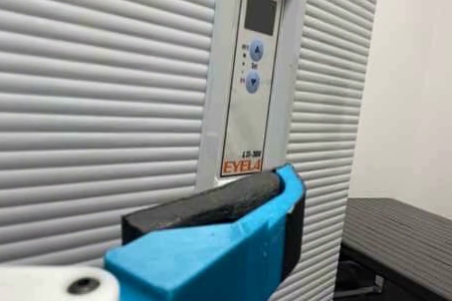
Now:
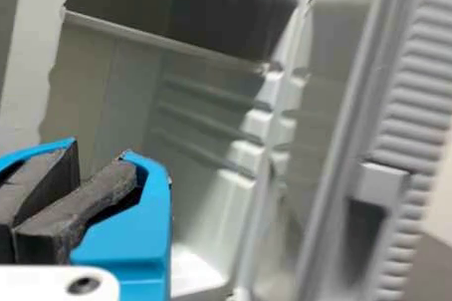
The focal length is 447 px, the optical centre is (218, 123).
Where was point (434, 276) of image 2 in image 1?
out of view
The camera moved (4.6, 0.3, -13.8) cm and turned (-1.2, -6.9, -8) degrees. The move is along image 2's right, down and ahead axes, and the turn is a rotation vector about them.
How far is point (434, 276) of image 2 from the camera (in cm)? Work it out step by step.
Same point in image 1: out of view, so can't triangulate
Depth by eye ≈ 52.3 cm
